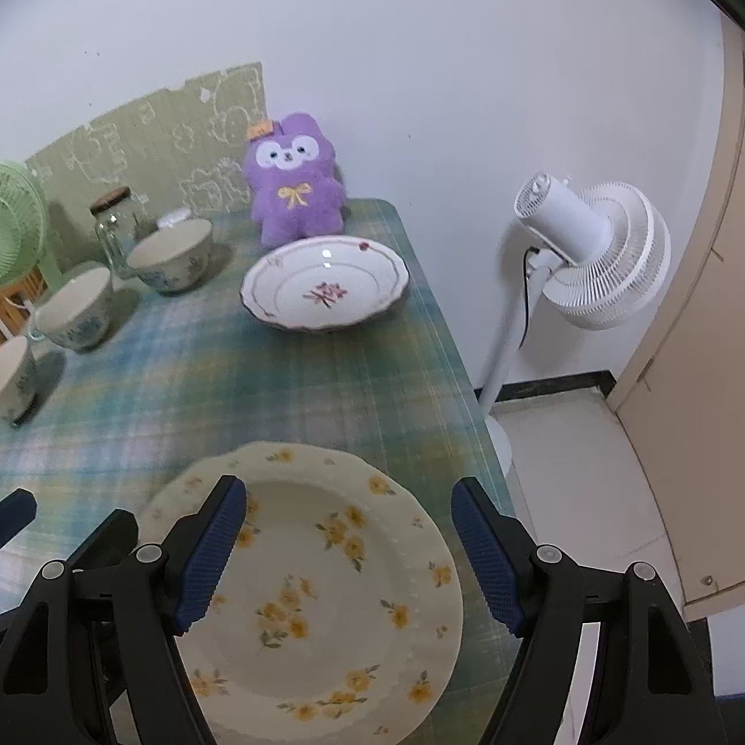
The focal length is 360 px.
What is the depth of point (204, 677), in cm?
14.5
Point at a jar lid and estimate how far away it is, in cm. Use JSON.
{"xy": [120, 193], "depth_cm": 39.0}
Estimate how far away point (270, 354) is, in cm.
33.5
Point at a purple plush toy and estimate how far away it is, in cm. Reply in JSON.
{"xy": [300, 195], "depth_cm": 42.7}
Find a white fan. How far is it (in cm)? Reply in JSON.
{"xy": [602, 263], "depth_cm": 43.3}
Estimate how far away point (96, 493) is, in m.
0.252
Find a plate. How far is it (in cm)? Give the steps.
Location: (322, 281)
Edges: (241, 298), (406, 268)
Apparent size = sqrt((406 - 241)**2 + (298 - 268)**2) = 168 px
Real size ~ 17.4 cm
Depth = focal length * real size / apparent size = 360 * 17.4 / 168 = 37.3 cm
